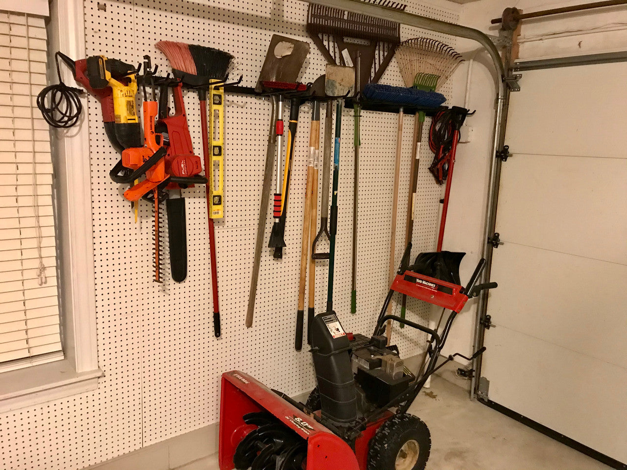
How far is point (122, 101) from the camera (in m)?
1.581
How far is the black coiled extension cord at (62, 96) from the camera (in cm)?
158.1
